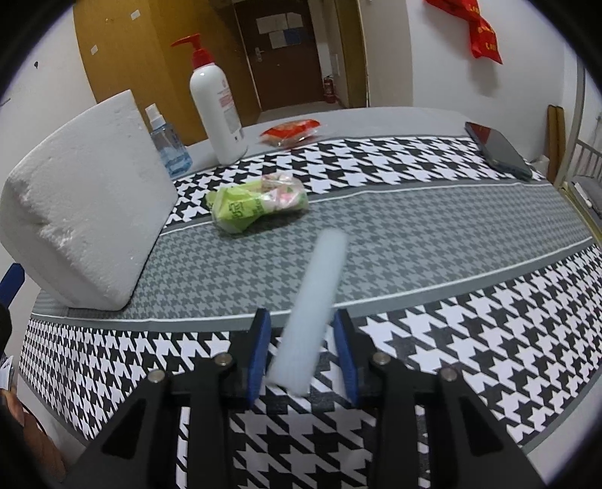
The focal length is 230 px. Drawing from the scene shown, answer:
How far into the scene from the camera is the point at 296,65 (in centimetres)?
261.3

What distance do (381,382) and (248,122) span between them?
2.987 meters

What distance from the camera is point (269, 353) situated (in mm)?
125

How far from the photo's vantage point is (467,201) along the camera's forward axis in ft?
0.568

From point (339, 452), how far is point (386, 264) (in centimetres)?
12.0

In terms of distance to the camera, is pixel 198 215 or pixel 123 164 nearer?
pixel 123 164

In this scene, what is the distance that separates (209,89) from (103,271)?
231mm

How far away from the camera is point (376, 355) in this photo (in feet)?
0.263

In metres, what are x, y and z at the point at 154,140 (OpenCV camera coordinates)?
(-0.226, -0.178, 0.268)

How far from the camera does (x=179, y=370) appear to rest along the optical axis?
123 mm

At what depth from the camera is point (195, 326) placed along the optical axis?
14.3 centimetres

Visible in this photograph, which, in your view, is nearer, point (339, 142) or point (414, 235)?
point (414, 235)

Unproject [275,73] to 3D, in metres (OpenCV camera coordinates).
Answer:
(-0.399, -2.801, 2.698)

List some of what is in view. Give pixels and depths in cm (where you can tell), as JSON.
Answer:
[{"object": "white pump bottle", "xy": [216, 117], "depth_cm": 23.7}, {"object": "white foam tube", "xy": [316, 297], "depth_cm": 13.6}, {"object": "red snack packet", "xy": [292, 132], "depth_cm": 27.4}, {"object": "black phone", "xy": [499, 149]}, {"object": "small blue spray bottle", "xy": [167, 145], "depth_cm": 28.5}]

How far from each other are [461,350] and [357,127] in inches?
12.80

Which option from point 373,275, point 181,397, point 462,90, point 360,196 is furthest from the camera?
point 462,90

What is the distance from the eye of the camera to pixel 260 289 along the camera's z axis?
6.09 inches

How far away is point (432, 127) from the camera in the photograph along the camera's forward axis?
29.1 cm
